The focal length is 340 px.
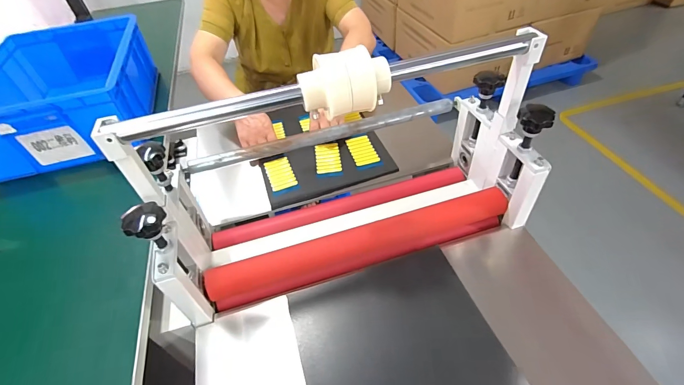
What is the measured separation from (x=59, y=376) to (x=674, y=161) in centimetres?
209.4

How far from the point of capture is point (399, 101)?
37.40 inches

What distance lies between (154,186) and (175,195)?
0.078 metres

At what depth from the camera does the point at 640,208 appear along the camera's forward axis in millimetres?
1387

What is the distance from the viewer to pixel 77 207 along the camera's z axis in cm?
70.6

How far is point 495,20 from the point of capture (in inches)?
65.14

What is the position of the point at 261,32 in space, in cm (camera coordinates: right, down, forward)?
(-22.0, -43.8, 94.4)

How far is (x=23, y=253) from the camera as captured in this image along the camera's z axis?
23.71 inches

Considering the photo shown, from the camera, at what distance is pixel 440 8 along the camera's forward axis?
168.8 cm

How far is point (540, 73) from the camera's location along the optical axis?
2.104 metres

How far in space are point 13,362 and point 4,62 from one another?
2.187 ft

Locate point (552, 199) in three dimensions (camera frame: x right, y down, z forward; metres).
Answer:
(0.938, 0.029, 1.531)

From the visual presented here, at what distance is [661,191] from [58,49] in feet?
6.943

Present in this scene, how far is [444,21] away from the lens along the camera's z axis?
1.705 metres

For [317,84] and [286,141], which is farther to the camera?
[286,141]

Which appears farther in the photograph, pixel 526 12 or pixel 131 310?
pixel 526 12

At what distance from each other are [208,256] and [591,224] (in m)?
1.526

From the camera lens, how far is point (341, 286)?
54.0cm

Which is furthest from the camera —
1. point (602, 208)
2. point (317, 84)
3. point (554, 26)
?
point (554, 26)

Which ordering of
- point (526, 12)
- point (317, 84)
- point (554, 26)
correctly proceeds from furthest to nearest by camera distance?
point (554, 26) → point (526, 12) → point (317, 84)

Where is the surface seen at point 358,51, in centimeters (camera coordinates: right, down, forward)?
(1.9, -16.3, 39.8)

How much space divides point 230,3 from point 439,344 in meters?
0.894

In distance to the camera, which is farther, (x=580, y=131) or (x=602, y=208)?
(x=580, y=131)
